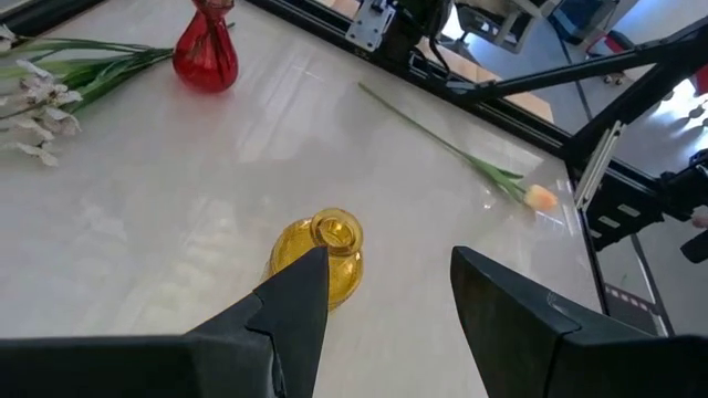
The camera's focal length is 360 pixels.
1. In a straight line, how far is the yellow vase at (346, 270) from the fingertips?
The yellow vase at (346, 270) is 0.127 m away.
